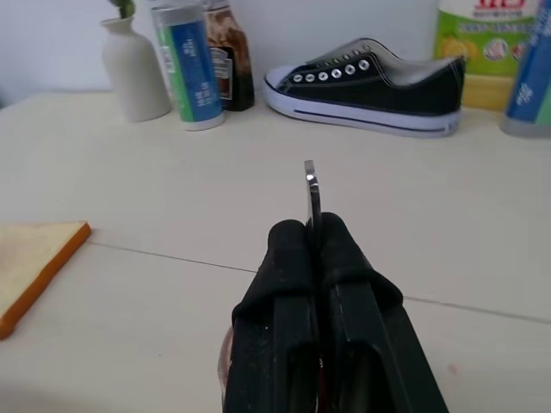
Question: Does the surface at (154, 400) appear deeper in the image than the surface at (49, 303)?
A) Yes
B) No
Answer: B

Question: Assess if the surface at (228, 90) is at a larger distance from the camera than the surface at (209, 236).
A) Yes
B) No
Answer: A

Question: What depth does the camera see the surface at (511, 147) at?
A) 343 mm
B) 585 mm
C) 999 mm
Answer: A

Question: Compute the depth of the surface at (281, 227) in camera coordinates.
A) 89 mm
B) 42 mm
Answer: A

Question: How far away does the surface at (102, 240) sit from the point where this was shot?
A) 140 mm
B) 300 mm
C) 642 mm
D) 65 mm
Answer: B

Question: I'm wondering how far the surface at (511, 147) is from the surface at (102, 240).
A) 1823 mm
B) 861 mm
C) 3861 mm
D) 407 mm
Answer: D

